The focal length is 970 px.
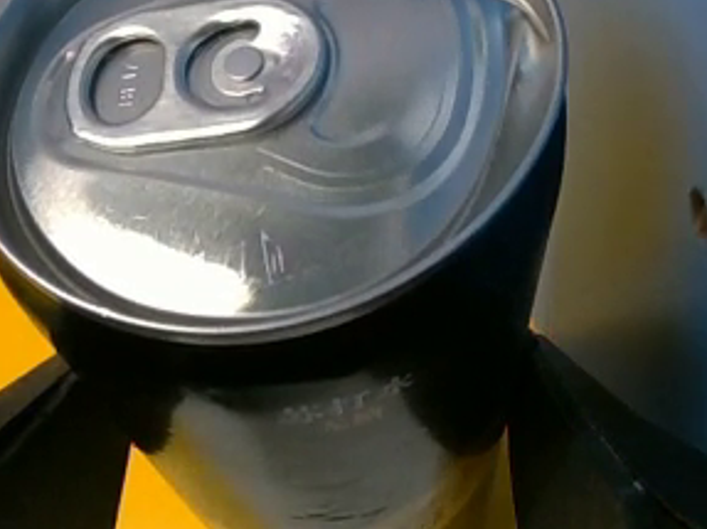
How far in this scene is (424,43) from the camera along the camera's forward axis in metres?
0.098

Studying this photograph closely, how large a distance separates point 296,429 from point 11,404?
0.033 metres

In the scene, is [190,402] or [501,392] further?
[501,392]

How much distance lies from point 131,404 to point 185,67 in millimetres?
37

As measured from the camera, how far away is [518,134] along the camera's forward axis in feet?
0.306

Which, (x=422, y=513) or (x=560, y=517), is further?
(x=422, y=513)

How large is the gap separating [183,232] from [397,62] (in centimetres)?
2.7

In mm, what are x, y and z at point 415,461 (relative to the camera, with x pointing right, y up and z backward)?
(8, -25, -123)

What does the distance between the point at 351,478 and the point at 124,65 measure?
0.183 ft

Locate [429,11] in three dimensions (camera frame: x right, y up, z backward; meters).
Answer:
(0.008, 0.026, -0.100)

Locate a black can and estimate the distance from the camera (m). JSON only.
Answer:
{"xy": [259, 116], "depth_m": 0.093}

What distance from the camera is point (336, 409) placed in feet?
0.328

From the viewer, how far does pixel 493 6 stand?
0.099m

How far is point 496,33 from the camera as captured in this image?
98 mm

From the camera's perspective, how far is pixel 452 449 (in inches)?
5.02

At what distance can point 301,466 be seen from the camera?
0.112m

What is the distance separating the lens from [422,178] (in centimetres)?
9.1

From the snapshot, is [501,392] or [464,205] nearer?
[464,205]
